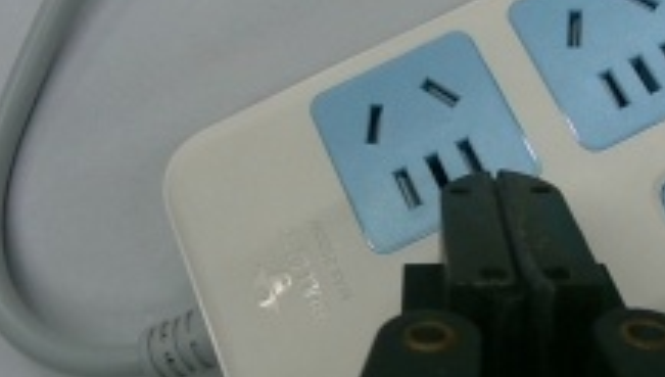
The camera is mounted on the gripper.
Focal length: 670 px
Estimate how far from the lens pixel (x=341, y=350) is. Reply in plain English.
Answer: Pixel (x=341, y=350) sits about 11.7 cm away.
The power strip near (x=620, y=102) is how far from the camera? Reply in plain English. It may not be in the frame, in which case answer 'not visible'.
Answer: Roughly 11.4 cm from the viewpoint.
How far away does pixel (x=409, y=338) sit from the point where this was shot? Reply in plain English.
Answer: Depth: 7.1 cm.
